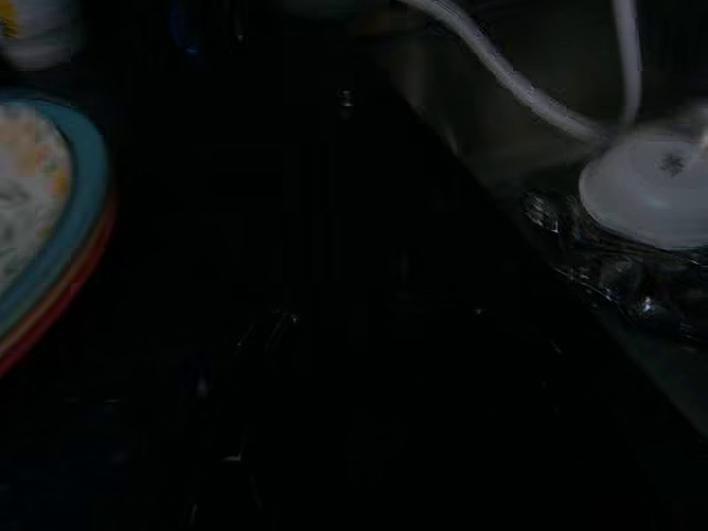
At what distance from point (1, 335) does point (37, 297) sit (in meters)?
0.015

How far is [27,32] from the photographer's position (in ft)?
1.106

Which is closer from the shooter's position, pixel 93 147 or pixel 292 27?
pixel 93 147

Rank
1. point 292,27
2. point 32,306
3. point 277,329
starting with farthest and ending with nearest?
point 292,27
point 32,306
point 277,329

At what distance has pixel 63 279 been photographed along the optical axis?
0.153 m

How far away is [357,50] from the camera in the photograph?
340mm

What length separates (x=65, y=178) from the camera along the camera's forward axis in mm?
178

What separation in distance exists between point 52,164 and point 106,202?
1.36 inches

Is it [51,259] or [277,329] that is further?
[51,259]

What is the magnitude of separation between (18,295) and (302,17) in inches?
13.01

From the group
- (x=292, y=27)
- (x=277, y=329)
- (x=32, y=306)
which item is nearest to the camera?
(x=277, y=329)

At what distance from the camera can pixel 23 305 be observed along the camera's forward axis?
0.477ft

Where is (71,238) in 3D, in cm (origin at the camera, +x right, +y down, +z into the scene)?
(-10.2, -0.8, 16.0)

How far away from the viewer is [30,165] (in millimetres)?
189

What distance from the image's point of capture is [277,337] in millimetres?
103

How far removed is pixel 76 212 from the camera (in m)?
0.167

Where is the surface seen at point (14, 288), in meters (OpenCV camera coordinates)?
(-0.113, 0.009, 0.148)

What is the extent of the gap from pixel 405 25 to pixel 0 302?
0.361 metres

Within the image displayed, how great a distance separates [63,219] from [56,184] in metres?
0.022

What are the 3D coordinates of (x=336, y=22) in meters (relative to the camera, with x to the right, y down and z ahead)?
(-0.017, -0.200, 0.378)

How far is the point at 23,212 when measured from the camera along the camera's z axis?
17.2 centimetres

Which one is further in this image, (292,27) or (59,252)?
(292,27)
